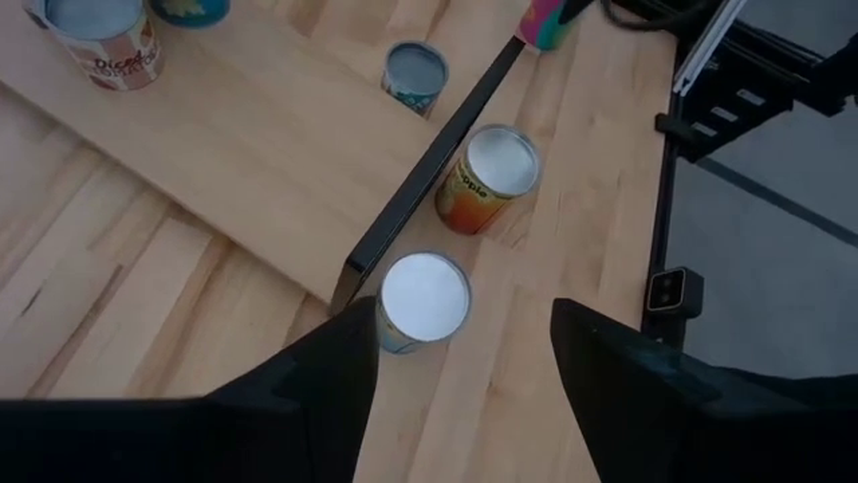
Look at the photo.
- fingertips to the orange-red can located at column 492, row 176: 26.6 cm
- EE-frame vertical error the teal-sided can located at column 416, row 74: 6.9 cm up
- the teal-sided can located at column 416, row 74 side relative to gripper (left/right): Left
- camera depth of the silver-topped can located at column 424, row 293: 31.5 cm
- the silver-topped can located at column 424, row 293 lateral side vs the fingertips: Left
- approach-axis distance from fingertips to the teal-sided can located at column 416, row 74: 36.6 cm
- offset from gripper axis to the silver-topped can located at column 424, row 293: 1.6 cm left / 8.4 cm down
